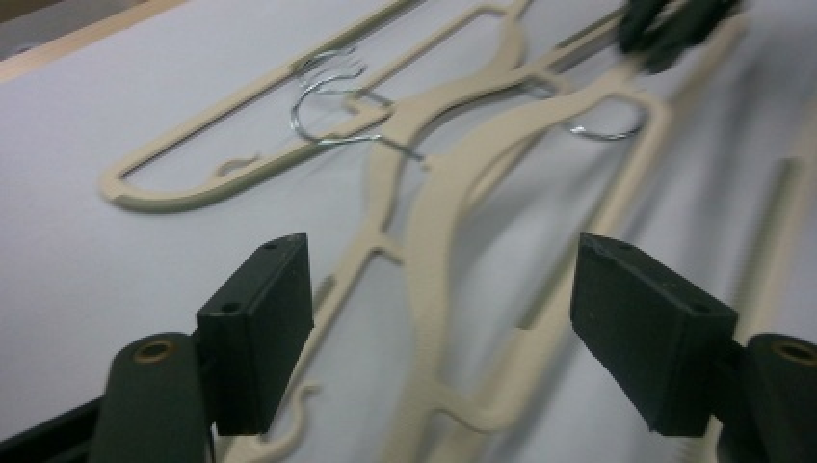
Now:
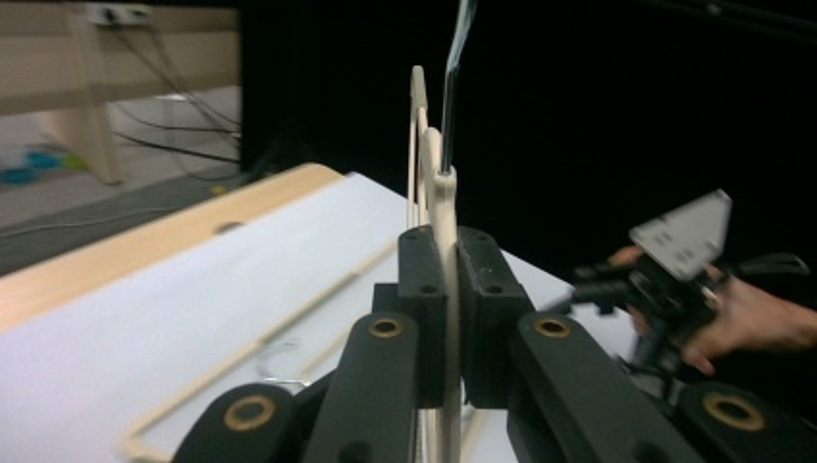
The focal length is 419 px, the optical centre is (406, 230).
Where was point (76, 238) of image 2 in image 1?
hidden
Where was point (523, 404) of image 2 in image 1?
on the gripper
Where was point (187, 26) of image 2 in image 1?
out of view
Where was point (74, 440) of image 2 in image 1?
[47, 186]
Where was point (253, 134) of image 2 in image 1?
out of view
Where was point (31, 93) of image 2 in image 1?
out of view
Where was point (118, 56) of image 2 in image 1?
out of view
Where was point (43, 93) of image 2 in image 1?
out of view
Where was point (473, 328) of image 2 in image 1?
on the gripper
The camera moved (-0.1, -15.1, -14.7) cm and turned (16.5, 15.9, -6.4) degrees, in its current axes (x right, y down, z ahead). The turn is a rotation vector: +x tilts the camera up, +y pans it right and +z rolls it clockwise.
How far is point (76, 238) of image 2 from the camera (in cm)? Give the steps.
Match in image 1: hidden, so can't triangulate
Estimated depth ≈ 130.1 cm
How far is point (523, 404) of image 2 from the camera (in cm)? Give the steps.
Match in image 1: it moves with the camera, so can't triangulate
Estimated depth ≈ 7.0 cm
